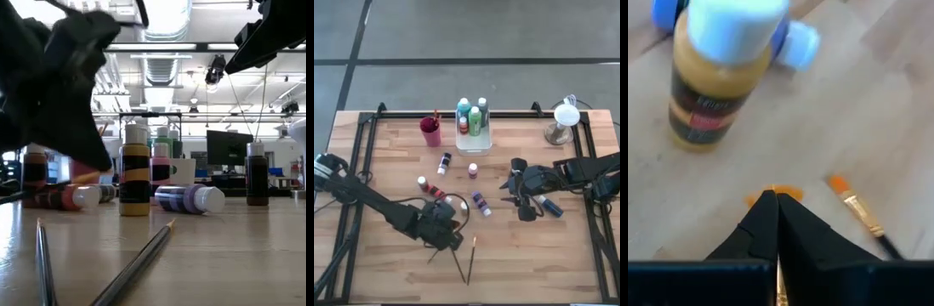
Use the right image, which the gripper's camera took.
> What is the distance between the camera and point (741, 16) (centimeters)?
It's 6.8 centimeters away.
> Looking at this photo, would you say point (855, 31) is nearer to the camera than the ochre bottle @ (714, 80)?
No.
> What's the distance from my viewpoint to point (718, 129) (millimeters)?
Roughly 125 millimeters from the viewpoint.
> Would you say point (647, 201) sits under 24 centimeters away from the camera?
Yes.
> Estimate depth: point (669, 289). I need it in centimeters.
Somewhere near 3.4 centimeters.
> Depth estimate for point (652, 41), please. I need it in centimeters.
Roughly 16.0 centimeters from the viewpoint.
